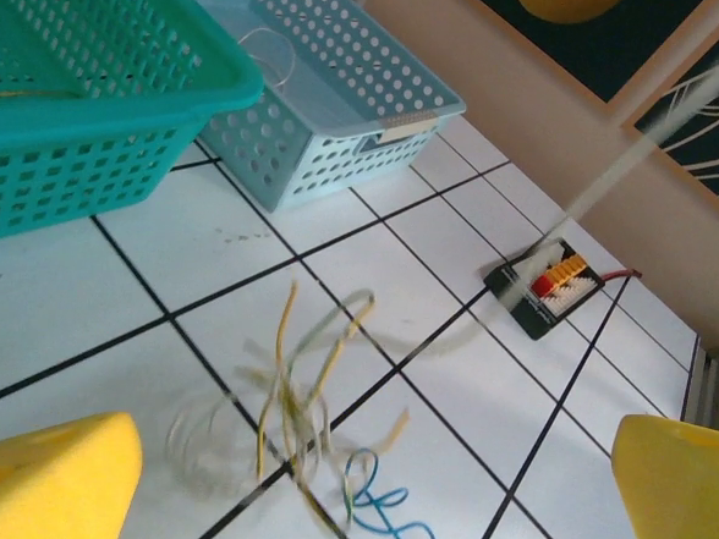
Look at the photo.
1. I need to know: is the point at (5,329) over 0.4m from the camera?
no
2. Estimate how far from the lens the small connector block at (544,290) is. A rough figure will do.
0.41m
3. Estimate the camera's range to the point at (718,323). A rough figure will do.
0.59m
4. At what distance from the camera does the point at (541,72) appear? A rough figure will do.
0.62m
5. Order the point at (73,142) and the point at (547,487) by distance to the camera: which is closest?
the point at (73,142)
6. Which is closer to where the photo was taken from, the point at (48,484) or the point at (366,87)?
the point at (48,484)
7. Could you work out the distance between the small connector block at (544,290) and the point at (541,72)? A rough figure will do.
0.36m
